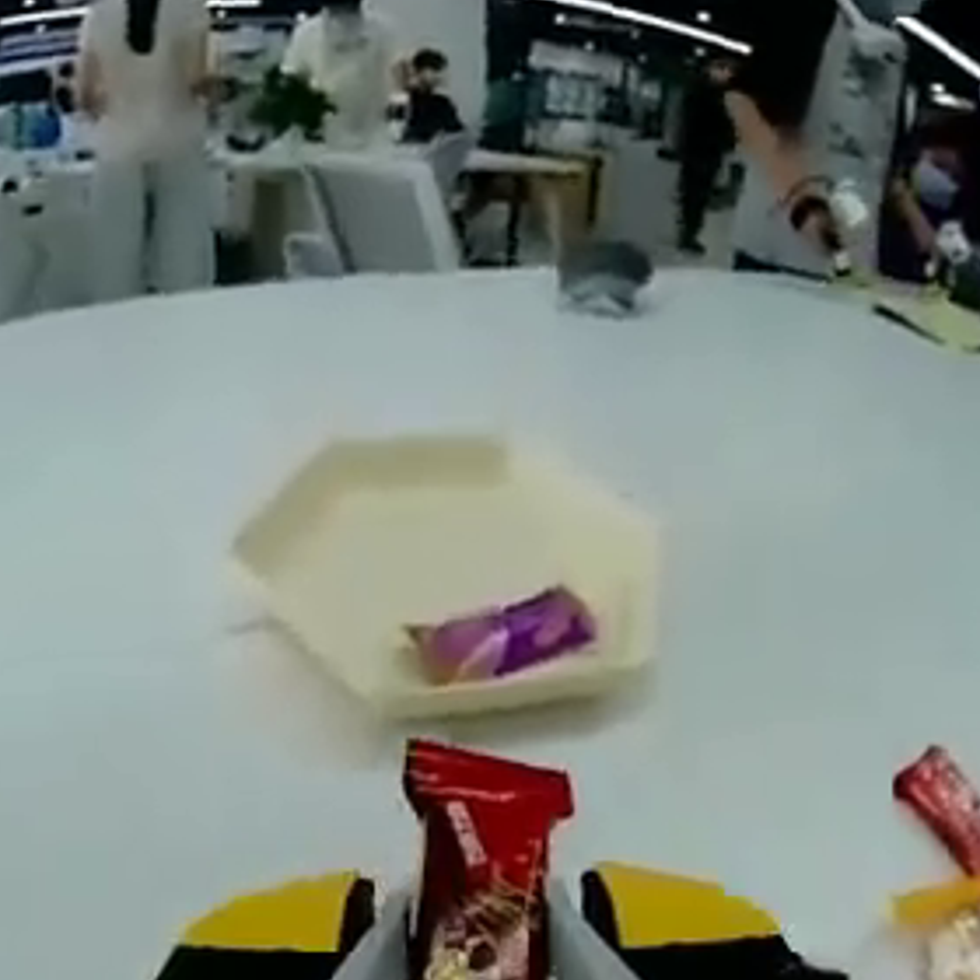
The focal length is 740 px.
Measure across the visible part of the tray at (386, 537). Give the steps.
True size: about 19.0 cm
Opposite edges: (258, 584), (656, 569)
Apparent size = sqrt((656 - 258)^2 + (584 - 569)^2) = 398 px
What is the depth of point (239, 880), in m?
0.228
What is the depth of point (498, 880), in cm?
11.6
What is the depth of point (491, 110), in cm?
345.2
